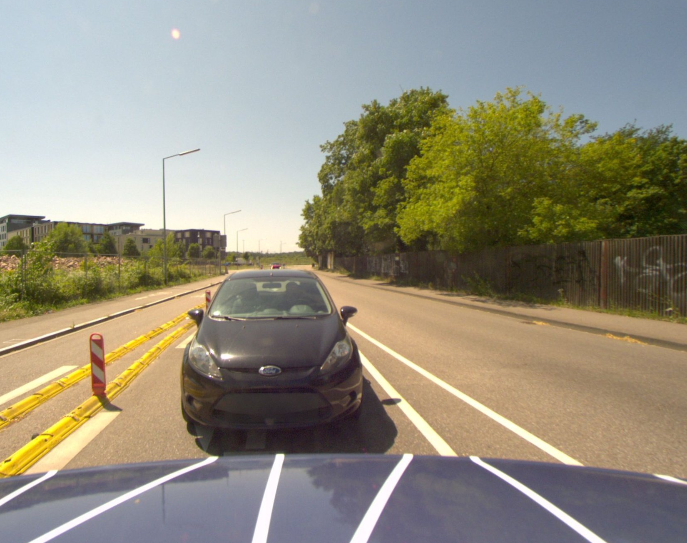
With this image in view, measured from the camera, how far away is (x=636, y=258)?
11444 mm

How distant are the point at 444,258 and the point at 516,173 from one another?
5.33 metres

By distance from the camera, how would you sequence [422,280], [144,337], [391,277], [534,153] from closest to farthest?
1. [144,337]
2. [534,153]
3. [422,280]
4. [391,277]

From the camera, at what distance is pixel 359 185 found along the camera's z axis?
24862 mm

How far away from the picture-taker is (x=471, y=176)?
659 inches

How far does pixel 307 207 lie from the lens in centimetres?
6328

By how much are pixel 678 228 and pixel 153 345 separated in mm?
65908

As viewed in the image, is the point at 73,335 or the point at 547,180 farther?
the point at 547,180

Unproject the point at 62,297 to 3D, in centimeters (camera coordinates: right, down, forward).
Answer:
(-1017, 94, 1218)

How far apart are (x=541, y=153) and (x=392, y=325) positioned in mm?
10593

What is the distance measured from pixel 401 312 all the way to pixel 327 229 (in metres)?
20.2

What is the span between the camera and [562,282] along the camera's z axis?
1376 centimetres

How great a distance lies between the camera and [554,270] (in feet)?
46.3

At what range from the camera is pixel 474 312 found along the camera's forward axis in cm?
1384

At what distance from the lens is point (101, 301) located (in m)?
14.1

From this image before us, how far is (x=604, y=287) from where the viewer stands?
12328 mm

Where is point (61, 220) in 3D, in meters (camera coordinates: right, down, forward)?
(-49.45, -8.83, 58.80)

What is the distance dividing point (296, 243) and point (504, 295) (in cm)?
5206

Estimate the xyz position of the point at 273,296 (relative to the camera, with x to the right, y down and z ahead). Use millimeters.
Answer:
(-865, 298, 4434)

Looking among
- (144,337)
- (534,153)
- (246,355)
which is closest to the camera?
(246,355)

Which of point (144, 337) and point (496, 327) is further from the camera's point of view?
point (496, 327)

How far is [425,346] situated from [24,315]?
10.9 meters

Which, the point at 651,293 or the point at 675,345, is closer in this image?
the point at 675,345
